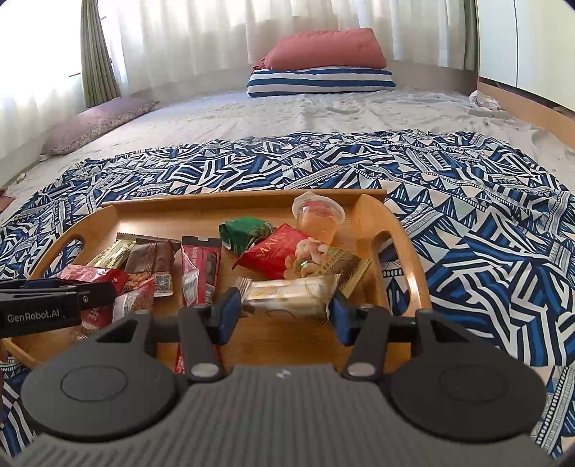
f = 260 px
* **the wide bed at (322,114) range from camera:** 26 inches
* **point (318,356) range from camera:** 6 inches
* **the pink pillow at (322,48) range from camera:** 38 inches
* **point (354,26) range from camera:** 44 inches
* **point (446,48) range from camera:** 42 inches
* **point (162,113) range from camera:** 43 inches
